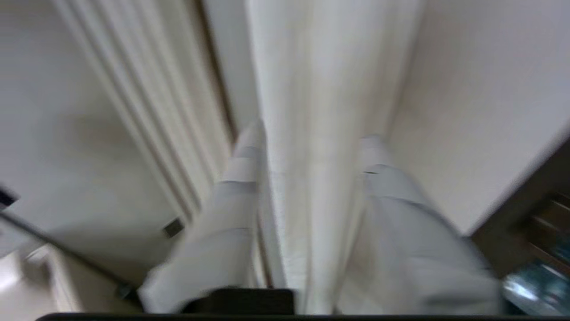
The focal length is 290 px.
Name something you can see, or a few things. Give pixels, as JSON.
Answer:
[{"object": "curtain", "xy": [311, 80]}]

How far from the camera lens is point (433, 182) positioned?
43.2 centimetres

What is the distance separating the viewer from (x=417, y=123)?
0.381 meters

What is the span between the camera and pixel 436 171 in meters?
0.416

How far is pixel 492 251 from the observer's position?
0.539m

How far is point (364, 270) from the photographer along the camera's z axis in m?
0.828
